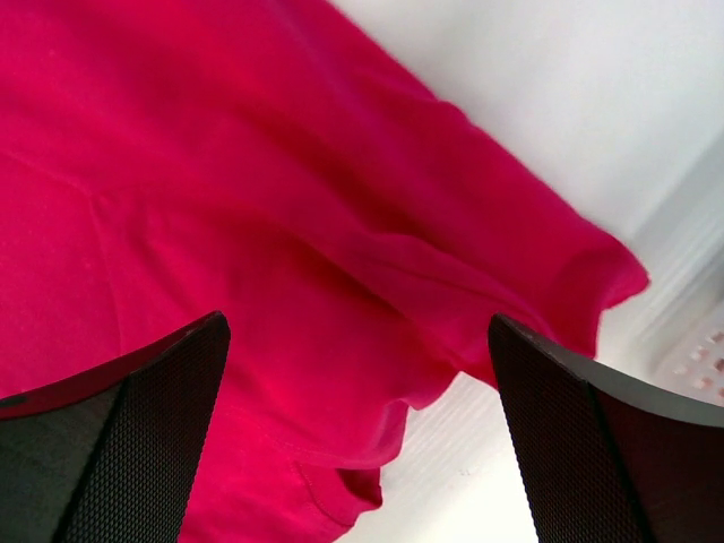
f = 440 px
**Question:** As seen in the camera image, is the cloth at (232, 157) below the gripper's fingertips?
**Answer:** no

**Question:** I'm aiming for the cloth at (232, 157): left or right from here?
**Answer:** left

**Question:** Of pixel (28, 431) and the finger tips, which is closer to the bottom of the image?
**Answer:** pixel (28, 431)

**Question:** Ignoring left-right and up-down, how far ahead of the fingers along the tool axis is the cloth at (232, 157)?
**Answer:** about 0.068 m

